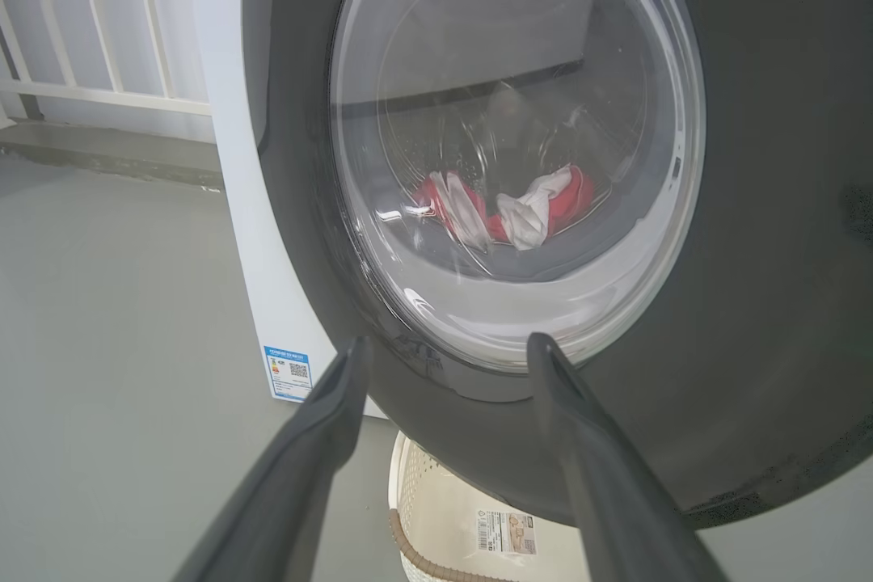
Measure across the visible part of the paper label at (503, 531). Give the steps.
Real span ≈ 7.7 cm
Edge pixels: (477, 530), (534, 534)
Span in the image = sqrt((534 - 477)^2 + (534 - 530)^2) = 57 px
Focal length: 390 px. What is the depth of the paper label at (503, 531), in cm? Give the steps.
Depth = focal length * real span / span in the image = 390 * 7.7 / 57 = 52.7 cm
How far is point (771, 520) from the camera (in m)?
0.555
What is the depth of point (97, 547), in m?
0.452
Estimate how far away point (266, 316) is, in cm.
53.9
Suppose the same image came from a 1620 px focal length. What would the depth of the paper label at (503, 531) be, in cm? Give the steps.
Depth = focal length * real span / span in the image = 1620 * 7.7 / 57 = 218.8 cm
